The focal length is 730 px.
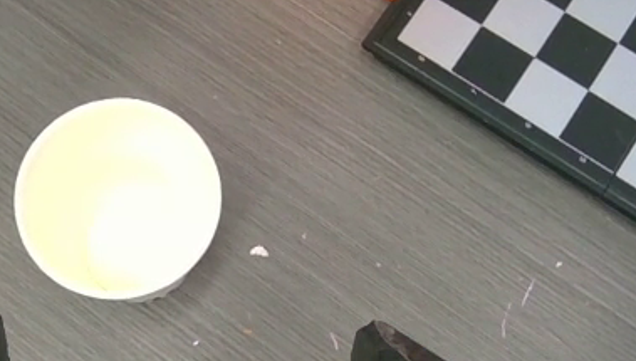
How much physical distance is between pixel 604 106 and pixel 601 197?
0.054 meters

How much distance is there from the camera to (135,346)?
1.271 feet

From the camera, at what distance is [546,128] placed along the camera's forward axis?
1.448 feet

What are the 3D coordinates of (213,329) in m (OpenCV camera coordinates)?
(-0.058, 0.083, 0.397)

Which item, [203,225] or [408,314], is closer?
[203,225]

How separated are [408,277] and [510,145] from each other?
103 mm

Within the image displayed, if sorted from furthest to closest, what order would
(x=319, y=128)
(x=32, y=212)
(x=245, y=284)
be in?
(x=319, y=128), (x=245, y=284), (x=32, y=212)

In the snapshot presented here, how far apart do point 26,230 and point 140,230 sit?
7.2 centimetres

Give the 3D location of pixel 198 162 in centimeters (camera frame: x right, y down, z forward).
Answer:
(-5.2, -0.8, 31.4)

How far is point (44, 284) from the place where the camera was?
0.389m

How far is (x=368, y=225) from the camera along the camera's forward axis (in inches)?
16.90

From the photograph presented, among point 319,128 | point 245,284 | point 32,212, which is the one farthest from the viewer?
point 319,128

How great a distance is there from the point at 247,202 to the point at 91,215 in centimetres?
10.6

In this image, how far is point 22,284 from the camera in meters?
0.387

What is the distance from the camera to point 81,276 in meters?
0.301

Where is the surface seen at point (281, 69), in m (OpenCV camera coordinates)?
(-0.024, -0.066, 0.450)

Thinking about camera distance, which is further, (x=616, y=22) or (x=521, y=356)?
(x=616, y=22)

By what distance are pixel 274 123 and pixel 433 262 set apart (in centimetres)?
12.3

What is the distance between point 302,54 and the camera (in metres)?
0.456

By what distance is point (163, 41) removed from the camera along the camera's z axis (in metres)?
0.445

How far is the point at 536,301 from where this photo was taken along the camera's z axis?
431 mm

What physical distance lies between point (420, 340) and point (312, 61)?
177 millimetres

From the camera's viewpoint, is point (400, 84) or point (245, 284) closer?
point (245, 284)
